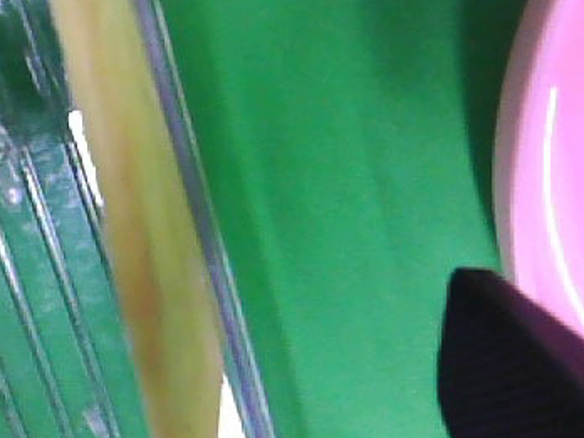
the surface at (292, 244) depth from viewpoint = 19.7 cm
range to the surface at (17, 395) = 20.1 cm
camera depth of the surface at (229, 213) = 19.2 cm
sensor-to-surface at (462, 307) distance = 11.6 cm
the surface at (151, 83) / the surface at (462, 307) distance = 8.5 cm
